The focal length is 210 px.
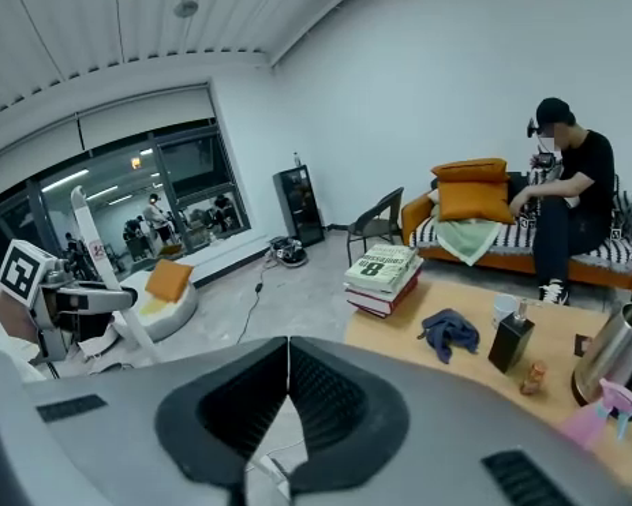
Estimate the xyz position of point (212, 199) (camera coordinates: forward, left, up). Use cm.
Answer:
(247.8, 137.8, 70.0)

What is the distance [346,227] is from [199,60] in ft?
9.776

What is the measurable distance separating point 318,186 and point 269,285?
1671 mm

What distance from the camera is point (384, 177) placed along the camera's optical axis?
216.3 cm

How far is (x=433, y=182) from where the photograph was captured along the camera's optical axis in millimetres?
1750

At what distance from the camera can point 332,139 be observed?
94.13 inches

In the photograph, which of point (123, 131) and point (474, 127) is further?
point (123, 131)

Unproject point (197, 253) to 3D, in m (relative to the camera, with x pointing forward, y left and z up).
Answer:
(2.356, 1.492, -0.021)

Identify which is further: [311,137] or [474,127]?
[311,137]

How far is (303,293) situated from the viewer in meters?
1.763

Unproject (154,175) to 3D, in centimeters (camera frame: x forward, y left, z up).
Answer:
(203.8, 202.7, 96.2)

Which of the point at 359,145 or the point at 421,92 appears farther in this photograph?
the point at 359,145

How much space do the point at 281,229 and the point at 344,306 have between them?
178.1 centimetres

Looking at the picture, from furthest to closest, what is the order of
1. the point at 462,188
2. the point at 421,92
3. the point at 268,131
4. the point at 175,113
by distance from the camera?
the point at 268,131 > the point at 175,113 > the point at 421,92 > the point at 462,188

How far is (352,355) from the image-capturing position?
87mm

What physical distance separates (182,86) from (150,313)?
2690 mm

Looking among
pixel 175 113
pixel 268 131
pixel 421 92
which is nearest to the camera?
pixel 421 92

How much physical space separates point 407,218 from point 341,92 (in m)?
1.689

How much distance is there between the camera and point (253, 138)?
2398 millimetres

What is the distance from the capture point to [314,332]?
52.02 inches

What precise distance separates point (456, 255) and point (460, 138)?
41.26 inches

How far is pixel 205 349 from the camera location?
1315 mm

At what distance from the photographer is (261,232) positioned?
2.769 m
